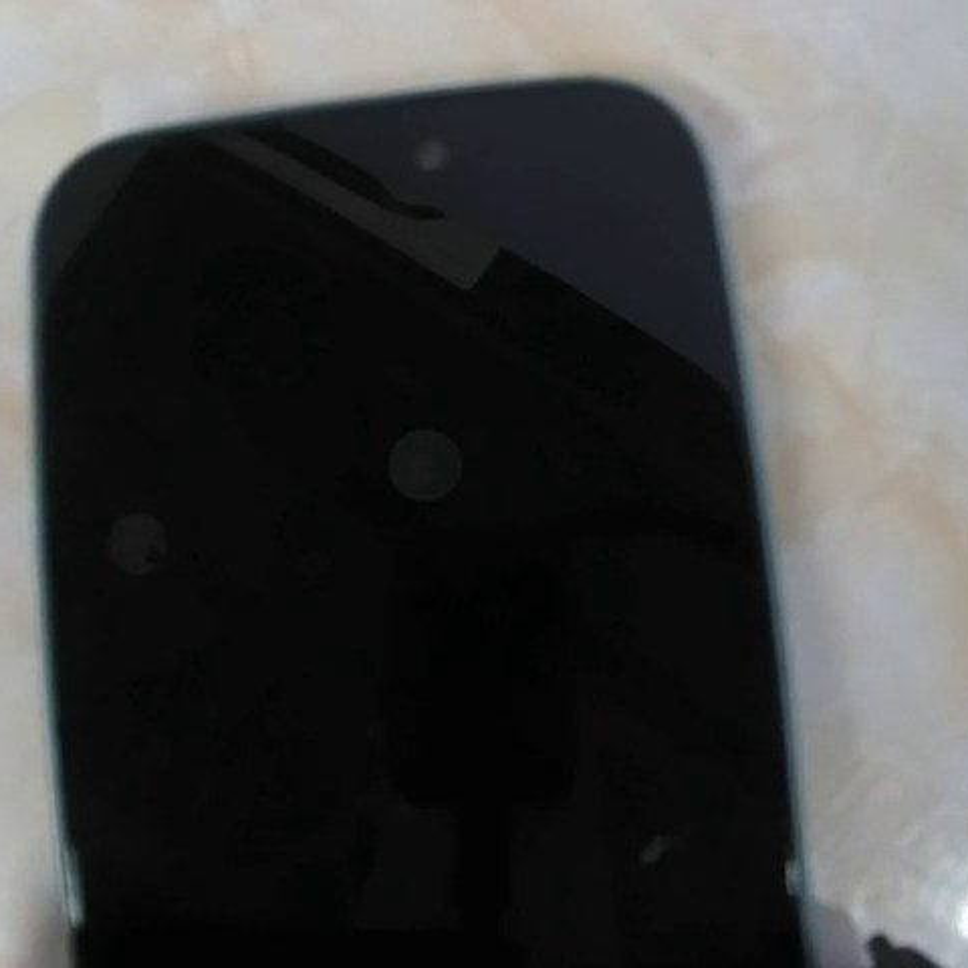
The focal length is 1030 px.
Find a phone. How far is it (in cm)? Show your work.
Position in the image: (412, 650)
Endpoints: (47, 572), (759, 517)
Apparent size = √((759 − 47)² + (572 − 517)²) = 714 px
Actual size ≈ 7.1 cm
Depth = focal length × actual size / apparent size = 1030 × 7.1 / 714 = 10.2 cm
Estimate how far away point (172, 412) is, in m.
0.101
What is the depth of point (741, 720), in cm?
9.2
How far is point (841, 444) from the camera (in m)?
0.101
